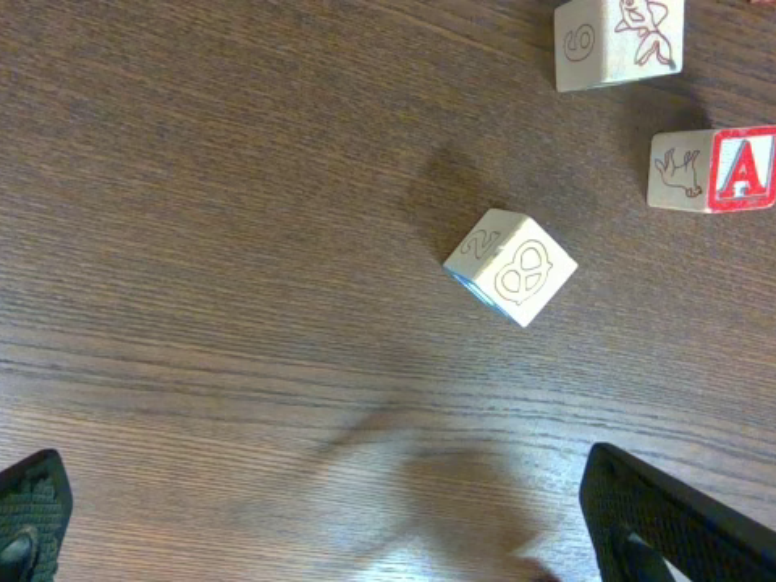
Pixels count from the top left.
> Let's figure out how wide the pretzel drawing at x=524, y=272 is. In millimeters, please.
16 mm
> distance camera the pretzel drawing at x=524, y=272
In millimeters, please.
188 mm
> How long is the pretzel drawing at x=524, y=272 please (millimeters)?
23 mm
